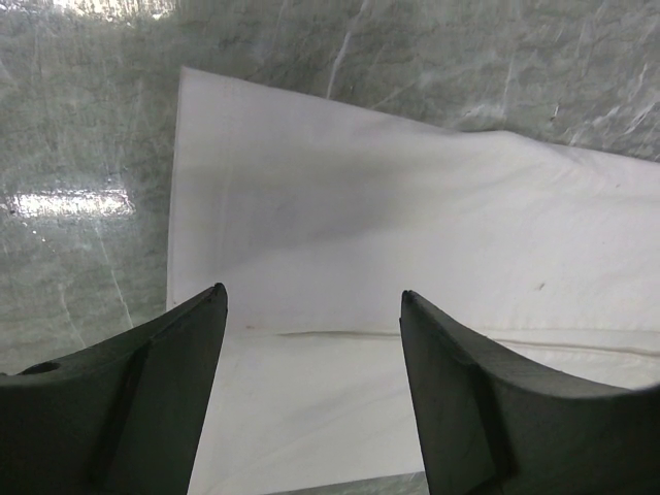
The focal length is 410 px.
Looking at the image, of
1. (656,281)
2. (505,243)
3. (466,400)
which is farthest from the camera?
(656,281)

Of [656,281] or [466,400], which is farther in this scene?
[656,281]

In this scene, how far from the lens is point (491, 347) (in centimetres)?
9.2

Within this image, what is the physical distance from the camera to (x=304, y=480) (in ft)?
0.909

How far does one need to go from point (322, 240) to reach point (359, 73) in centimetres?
7.8

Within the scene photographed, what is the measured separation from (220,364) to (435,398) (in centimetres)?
14.2

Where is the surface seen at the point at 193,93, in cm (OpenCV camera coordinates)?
(-5.3, -6.1, 15.6)

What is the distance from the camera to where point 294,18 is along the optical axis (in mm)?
156

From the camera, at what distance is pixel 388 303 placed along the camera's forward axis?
23.2cm

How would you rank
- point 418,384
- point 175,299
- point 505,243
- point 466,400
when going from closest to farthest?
point 466,400 → point 418,384 → point 175,299 → point 505,243

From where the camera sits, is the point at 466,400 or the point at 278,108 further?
the point at 278,108

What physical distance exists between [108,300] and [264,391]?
0.326ft

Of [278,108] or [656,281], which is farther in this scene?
[656,281]

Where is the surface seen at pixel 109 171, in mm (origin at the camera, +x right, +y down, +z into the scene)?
(-87, -31, 159)

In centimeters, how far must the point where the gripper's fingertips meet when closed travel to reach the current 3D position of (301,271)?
5.7

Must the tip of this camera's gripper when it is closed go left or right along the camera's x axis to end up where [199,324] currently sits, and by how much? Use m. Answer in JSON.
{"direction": "left", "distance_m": 0.032}

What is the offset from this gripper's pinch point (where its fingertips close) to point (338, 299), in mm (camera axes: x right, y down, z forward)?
(11, 9, 70)

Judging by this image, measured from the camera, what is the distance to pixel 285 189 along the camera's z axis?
0.604 ft

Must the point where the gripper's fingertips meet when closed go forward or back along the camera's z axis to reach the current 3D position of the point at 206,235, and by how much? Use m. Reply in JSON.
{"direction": "forward", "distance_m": 0.033}

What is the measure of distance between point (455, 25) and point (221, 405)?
226 mm

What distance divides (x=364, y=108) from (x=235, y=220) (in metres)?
0.076

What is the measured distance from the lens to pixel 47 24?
134 millimetres

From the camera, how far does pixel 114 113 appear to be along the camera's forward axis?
151 mm

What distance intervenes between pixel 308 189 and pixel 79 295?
0.367ft

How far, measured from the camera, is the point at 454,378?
3.43 inches

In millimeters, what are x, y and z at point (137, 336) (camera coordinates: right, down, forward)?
(-46, 21, 96)

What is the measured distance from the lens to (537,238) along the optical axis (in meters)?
0.247
